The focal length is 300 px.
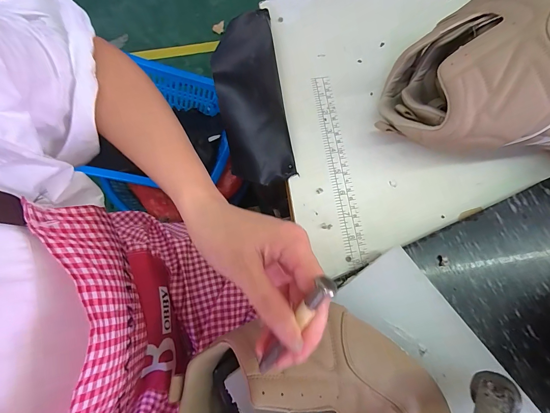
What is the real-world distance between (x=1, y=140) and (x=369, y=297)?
29.9 cm

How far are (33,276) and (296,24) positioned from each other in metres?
0.394

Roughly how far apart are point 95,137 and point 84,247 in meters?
0.106

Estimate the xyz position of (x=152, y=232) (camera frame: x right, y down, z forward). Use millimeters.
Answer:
(-191, 41, 470)

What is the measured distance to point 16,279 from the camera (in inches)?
7.34

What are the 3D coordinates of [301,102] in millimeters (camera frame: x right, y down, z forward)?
(31, -124, 361)

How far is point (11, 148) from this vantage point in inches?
7.80

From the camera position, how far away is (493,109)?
25.1cm

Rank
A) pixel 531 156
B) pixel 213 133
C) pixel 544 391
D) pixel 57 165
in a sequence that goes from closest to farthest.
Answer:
pixel 57 165 → pixel 544 391 → pixel 531 156 → pixel 213 133

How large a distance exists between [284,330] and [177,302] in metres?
0.286

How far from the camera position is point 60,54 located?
0.237m

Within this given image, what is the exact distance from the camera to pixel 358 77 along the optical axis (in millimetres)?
371

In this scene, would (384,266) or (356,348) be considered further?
(384,266)

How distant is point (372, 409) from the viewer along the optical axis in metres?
0.235

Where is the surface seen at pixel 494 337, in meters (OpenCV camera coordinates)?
(0.202, 0.121, 0.278)

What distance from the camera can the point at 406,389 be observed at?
24.4 centimetres

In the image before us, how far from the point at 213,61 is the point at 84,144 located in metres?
0.171

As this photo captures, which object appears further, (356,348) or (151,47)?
(151,47)

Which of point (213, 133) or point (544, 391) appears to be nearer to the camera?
point (544, 391)

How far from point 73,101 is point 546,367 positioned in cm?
46.5

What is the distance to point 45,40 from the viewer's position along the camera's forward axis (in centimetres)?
22.9

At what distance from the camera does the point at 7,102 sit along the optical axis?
0.194 meters

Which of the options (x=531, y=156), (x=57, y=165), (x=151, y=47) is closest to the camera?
(x=57, y=165)
